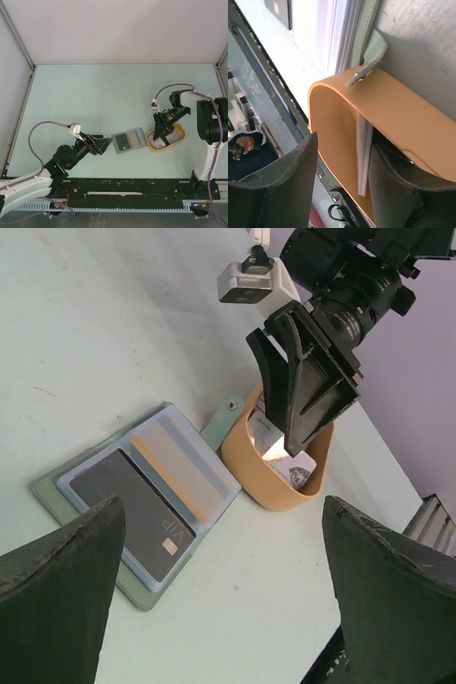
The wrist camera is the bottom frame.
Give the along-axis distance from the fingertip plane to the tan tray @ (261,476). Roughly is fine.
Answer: 5 inches.
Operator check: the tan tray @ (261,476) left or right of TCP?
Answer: Right.
